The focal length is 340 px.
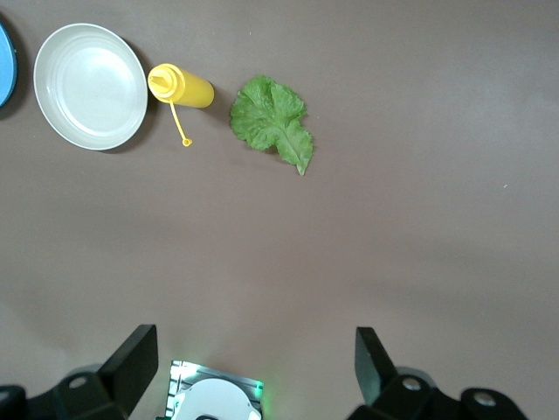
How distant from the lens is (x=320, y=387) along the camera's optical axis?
685 millimetres

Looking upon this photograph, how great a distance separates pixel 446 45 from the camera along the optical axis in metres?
0.509

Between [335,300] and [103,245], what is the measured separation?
18.11 inches

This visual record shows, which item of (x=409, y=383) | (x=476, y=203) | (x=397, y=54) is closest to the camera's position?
(x=409, y=383)

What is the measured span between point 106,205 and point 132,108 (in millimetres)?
189

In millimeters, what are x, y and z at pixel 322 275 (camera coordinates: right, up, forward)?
(76, -117, 622)

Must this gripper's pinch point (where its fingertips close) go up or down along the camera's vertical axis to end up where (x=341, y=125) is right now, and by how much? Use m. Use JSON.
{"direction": "up", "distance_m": 0.201}

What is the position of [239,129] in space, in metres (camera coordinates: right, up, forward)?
(-0.070, 0.137, 0.564)

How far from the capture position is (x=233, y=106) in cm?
55.8

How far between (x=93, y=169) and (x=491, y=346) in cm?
80.9

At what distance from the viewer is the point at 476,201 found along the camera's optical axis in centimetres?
56.2

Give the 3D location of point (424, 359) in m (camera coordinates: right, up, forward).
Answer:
(0.275, -0.283, 0.644)

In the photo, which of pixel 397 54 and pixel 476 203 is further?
pixel 476 203

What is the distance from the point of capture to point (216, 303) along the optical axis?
0.661 meters

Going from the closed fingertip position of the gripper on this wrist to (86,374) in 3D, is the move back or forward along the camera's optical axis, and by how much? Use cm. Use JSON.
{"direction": "back", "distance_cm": 5.0}

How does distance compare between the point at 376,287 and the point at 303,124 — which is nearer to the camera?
the point at 303,124

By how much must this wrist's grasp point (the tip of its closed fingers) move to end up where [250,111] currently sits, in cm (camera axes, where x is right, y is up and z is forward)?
(-4.1, 22.3, 38.9)

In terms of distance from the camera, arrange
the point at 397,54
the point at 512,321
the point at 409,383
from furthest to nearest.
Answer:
the point at 512,321, the point at 397,54, the point at 409,383

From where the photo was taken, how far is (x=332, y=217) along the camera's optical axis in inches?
23.37

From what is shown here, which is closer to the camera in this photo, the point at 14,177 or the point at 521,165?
the point at 521,165

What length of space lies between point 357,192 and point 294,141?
138mm

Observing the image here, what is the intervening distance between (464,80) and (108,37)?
0.566 metres

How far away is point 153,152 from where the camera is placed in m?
0.598

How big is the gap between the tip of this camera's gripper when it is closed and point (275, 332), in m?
0.531

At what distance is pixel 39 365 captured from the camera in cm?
74.2

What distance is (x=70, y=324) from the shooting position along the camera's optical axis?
0.708 m

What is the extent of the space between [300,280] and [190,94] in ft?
1.212
